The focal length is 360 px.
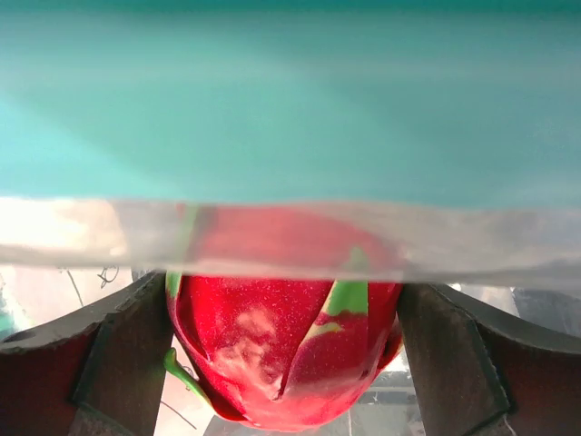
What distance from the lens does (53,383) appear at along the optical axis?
0.031 metres

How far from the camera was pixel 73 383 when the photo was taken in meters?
0.031

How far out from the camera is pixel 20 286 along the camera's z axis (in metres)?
0.303

